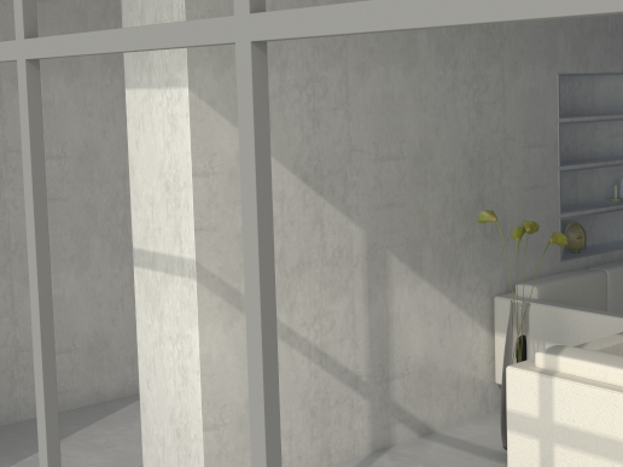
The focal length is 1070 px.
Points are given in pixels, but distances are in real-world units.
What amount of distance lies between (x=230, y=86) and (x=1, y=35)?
5.49ft

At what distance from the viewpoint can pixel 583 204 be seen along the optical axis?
591 centimetres

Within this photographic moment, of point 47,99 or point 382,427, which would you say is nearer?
point 382,427

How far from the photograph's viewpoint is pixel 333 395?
15.3 feet

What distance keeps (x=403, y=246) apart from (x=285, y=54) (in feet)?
3.52

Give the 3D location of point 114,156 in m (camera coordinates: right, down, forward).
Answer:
(-1.03, -0.41, 5.75)

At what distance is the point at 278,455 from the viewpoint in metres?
2.05

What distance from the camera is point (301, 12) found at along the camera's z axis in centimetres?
180

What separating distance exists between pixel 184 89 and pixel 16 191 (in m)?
1.68

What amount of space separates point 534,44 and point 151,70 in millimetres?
2041

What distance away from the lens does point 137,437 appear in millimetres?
5228

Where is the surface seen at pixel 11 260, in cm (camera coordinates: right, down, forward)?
(-148, 13, 547)

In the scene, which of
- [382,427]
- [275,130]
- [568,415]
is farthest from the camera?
[382,427]

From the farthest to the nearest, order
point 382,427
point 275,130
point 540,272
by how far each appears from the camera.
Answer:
point 540,272, point 382,427, point 275,130

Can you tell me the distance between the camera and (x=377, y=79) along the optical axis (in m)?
4.67

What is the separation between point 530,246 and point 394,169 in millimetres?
1036

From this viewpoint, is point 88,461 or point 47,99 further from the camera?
point 47,99

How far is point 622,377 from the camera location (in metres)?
3.60

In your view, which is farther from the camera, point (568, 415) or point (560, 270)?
point (560, 270)

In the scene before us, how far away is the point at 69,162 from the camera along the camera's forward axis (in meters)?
5.60

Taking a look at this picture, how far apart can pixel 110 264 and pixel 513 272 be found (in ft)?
6.97

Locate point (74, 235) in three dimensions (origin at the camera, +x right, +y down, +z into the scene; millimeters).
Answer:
(-1214, 8, 5660)

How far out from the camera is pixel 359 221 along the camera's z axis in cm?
468
